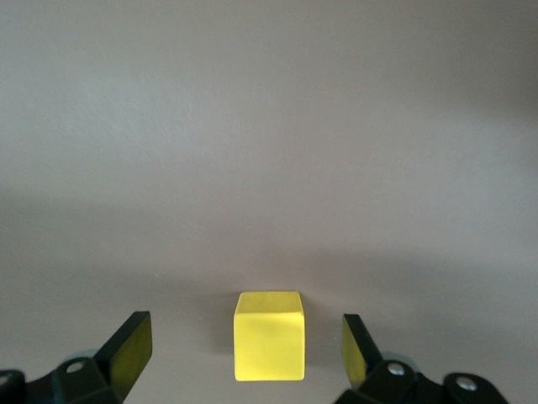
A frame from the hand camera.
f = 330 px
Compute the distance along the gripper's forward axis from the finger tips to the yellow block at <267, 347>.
5.7 cm
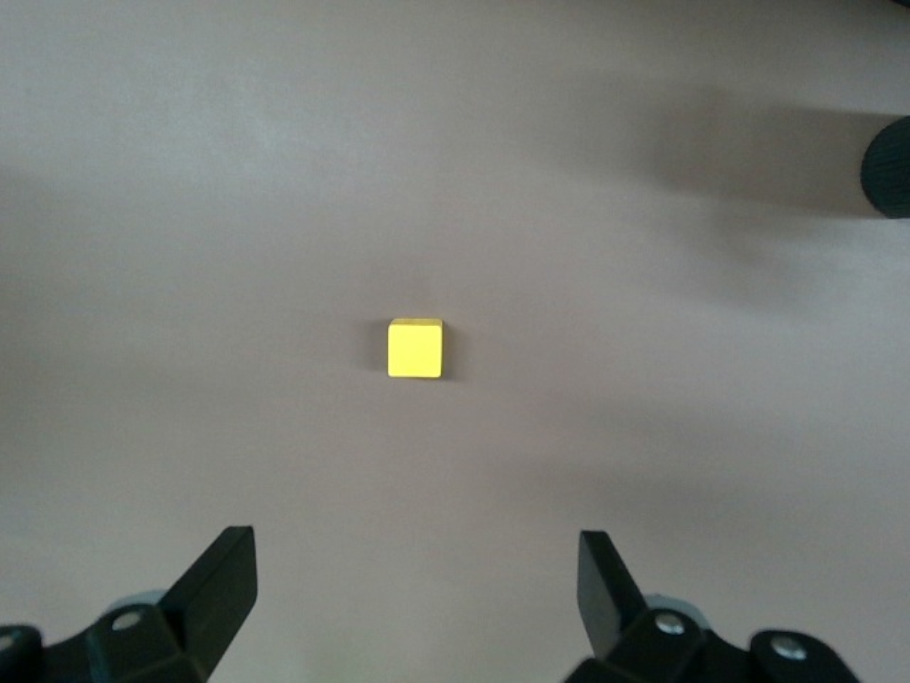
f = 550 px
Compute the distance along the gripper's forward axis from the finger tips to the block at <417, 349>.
35.3 cm
